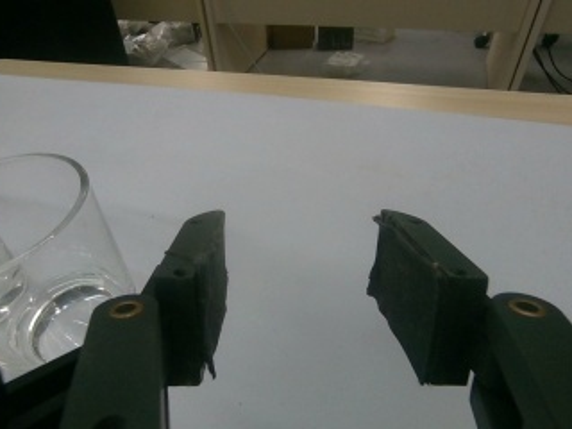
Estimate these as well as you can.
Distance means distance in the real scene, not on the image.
> Determine the distance from the spot at (x=397, y=410) to the spot at (x=542, y=143).
0.227 m.
> Let me know the depth of the spot at (x=195, y=45).
2.165 m.
> Camera-to-spot at (x=38, y=338) range?
0.147 m.
> Is the spot at (x=75, y=42) or is the spot at (x=535, y=210) the farther one from the camera?
The spot at (x=75, y=42).
> Order the spot at (x=542, y=143) and the spot at (x=397, y=410) by distance to the camera: which is closest?
The spot at (x=397, y=410).
> Compute the norm of the vector from the spot at (x=535, y=210) to the spot at (x=38, y=338).
0.268 m.
